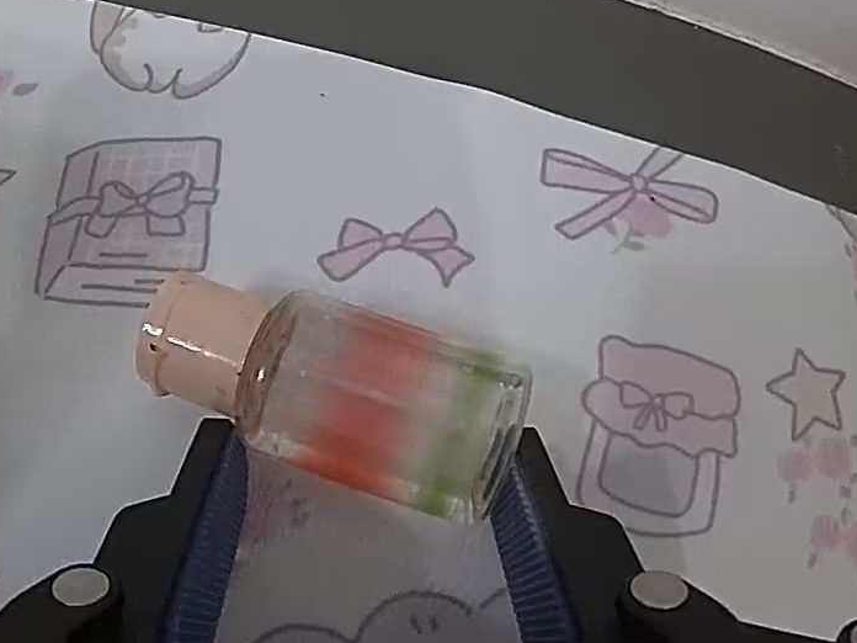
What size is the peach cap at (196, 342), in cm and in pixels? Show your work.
True size ≈ 1.9 cm
Endpoints: (178, 400), (215, 282)
Size in pixels = √((215 − 178)² + (400 − 282)²) = 124 px
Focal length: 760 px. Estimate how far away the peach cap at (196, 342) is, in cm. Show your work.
Depth = focal length × true size / size in pixels = 760 × 1.9 / 124 = 11.6 cm
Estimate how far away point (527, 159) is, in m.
0.157
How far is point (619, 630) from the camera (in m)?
0.071
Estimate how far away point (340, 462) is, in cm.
10.6
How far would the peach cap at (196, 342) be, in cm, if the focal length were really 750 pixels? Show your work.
Depth = focal length × true size / size in pixels = 750 × 1.9 / 124 = 11.5 cm
